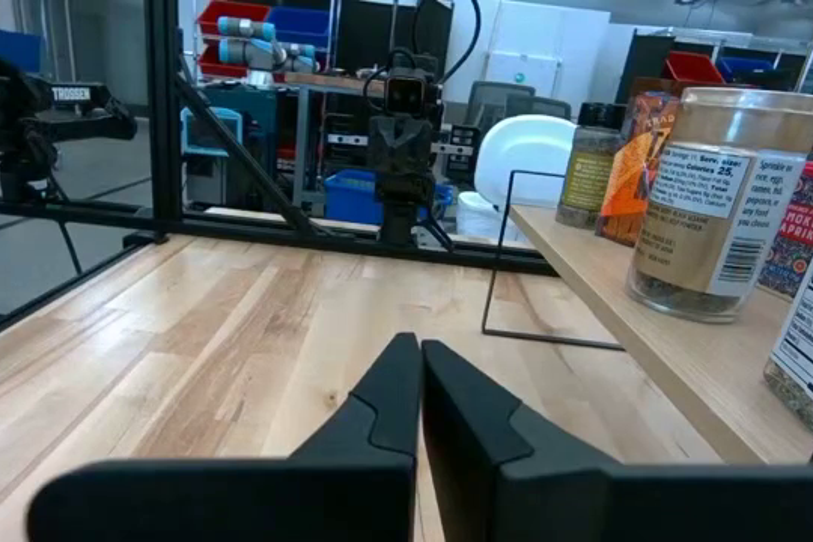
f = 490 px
A time-of-flight sensor at the camera times light round trips. Which gives the longer round trip: the lid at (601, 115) or the tan-lidded jar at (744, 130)? The lid
Imagine walking toward the camera from a point far beyond both objects along its line of sight. Which would you reach first, the lid or the tan-lidded jar? The lid
